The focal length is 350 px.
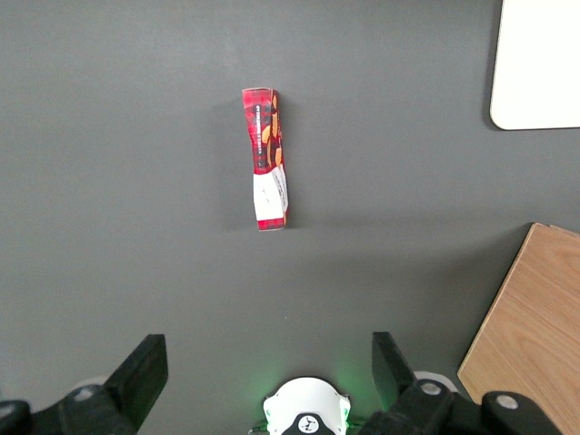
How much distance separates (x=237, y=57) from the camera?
1.879 feet

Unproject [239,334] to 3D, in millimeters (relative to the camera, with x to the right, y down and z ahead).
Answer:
(-103, 239, 720)

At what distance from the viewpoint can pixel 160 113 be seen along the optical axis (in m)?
0.60

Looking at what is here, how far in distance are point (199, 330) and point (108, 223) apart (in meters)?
0.28

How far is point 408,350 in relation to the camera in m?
0.72

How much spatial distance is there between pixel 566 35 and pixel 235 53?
1.712 ft

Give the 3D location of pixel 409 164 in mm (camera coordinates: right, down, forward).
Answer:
(209, -93, 615)

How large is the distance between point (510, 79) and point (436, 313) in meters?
0.44

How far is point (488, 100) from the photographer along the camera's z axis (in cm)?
58.3

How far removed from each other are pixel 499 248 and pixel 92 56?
78.8cm

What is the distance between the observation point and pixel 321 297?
0.69 meters

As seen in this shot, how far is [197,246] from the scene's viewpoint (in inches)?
26.23

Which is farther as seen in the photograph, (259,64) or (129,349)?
(129,349)

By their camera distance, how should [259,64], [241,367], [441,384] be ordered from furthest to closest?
[241,367]
[259,64]
[441,384]

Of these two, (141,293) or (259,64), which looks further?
(141,293)

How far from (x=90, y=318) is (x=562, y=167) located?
36.95 inches

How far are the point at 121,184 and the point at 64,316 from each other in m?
0.32

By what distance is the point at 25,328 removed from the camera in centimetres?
72.5

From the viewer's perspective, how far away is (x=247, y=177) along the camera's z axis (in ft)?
2.06

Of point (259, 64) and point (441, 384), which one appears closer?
point (441, 384)

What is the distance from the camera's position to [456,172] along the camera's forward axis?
0.62m

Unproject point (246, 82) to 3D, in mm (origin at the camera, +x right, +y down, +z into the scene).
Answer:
(-71, -222, 583)

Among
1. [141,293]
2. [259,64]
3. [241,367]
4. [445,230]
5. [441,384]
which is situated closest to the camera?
[441,384]
